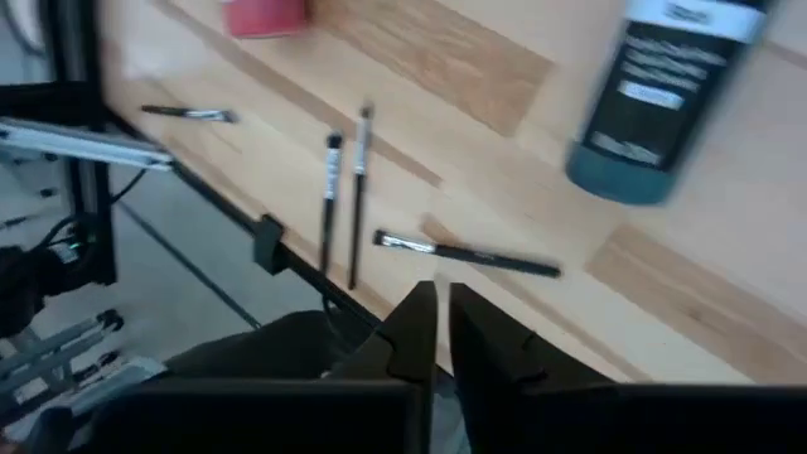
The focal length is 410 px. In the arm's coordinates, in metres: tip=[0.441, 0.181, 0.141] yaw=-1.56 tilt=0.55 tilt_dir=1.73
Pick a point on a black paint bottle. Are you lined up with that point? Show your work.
Black paint bottle: pixel (687, 37)
Going straight down, the gripper lands at: (563, 164)
Gap right in the picture: about 0.042 m
Gap up in the picture: about 0.065 m
Picture right, in the arm's axes = (cos(yaw), sin(yaw)) = (cos(-1.56), sin(-1.56)) = (0.011, -1.000)
Picture up, in the arm's axes = (-sin(yaw), cos(yaw)) = (1.000, 0.011)
Move = gap right * picture right + gap up * picture up = 0.042 * (0.011, -1.000) + 0.065 * (1.000, 0.011) = (0.065, -0.041) m
Goal = tip + move = (0.441, 0.181) + (0.065, -0.041) = (0.506, 0.140) m
Distance to move = sqrt(0.065^2 + (-0.041)^2) = 0.077 m
Lined up (within 0.02 m)? 0.077 >= 0.02, so no
